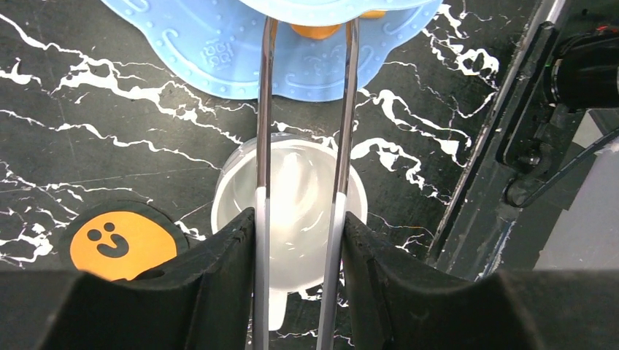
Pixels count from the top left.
(1) How much reach is still needed along the approach axis to get level with the white mug @ <308, 205>?
A: 0.9 cm
B: 2.4 cm
C: 1.5 cm
D: 4.1 cm
Solution: D
(2) how much to nudge the hand left or right for the white mug @ <308, 205>
Solution: 0.5 cm right
